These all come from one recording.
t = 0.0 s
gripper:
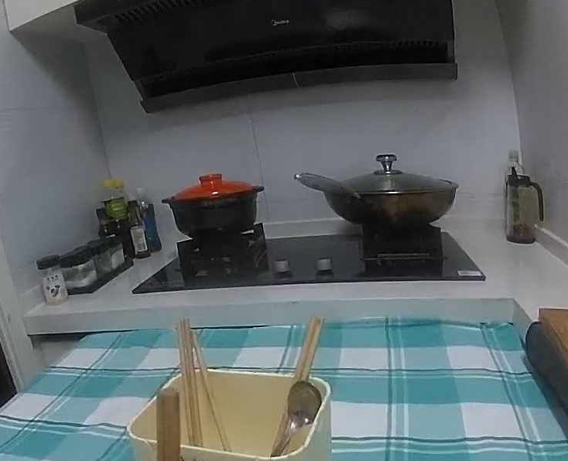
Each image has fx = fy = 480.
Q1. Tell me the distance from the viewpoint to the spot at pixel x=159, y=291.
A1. 39 inches.

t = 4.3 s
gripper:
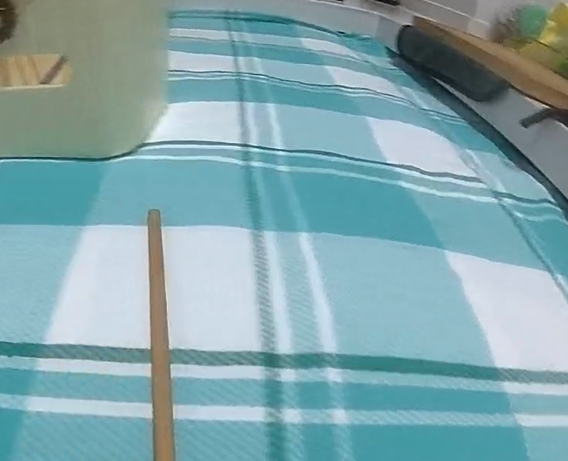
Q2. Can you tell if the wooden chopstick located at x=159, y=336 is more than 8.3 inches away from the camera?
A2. No.

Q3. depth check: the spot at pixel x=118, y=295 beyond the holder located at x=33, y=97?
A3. No.

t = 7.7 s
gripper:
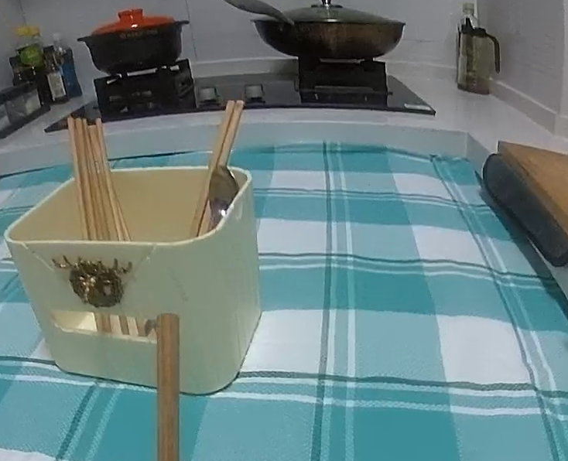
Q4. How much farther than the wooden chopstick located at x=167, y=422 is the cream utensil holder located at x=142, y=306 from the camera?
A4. 7 inches.

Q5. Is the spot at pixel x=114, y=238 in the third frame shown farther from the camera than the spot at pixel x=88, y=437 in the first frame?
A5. No.

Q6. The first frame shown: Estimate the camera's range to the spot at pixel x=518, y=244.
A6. 45 inches.

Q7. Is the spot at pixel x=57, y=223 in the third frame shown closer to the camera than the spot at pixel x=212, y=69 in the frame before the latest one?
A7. Yes.

